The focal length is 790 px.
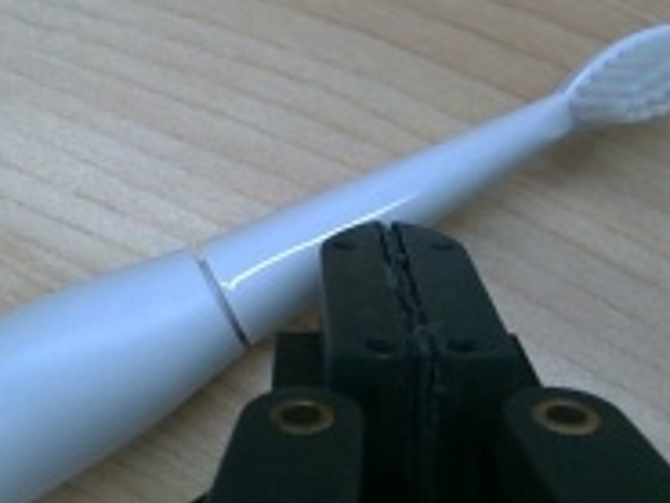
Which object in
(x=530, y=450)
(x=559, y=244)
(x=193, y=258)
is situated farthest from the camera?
(x=559, y=244)

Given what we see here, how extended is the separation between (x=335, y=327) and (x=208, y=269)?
0.86 inches

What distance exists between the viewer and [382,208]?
0.10m

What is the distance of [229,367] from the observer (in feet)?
0.35

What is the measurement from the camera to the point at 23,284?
0.12m

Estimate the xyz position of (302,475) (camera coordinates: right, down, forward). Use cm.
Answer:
(-0.3, 1.8, 6.3)

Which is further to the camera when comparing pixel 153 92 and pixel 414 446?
pixel 153 92

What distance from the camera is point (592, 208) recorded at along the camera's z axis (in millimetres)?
126

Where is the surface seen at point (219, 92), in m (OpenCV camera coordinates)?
(-0.020, -0.027, 0.134)

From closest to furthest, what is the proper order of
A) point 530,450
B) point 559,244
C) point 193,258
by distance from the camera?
1. point 530,450
2. point 193,258
3. point 559,244

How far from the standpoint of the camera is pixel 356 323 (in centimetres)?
8.0

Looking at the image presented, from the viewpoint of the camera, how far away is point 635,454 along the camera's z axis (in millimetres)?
66

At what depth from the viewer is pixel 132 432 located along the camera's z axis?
0.366ft

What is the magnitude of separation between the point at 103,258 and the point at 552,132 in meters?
0.07

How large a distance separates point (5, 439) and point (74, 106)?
0.06 m

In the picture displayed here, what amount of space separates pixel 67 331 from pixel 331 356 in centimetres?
4.8

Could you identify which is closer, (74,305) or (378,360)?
(378,360)

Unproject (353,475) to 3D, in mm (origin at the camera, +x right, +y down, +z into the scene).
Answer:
(1, 18, 63)

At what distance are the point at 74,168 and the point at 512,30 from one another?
3.09 inches

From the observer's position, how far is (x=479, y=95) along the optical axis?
133 millimetres

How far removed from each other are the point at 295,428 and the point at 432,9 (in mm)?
93

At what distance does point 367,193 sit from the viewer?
3.84 inches

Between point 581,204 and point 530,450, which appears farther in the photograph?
point 581,204
